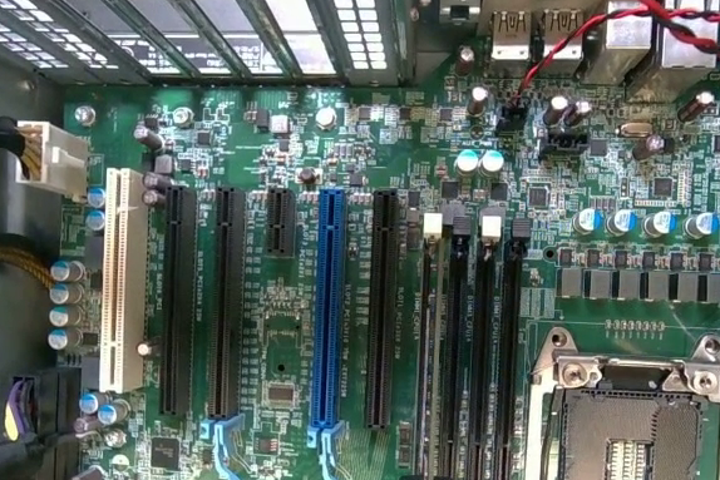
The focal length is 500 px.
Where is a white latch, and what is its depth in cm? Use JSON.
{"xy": [430, 226], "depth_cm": 17.4}
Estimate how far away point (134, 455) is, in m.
0.203
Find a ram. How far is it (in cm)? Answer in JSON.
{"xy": [428, 375], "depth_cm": 19.1}
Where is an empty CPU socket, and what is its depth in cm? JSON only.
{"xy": [634, 456], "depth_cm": 18.6}
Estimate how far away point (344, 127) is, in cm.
19.4
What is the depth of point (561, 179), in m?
0.188
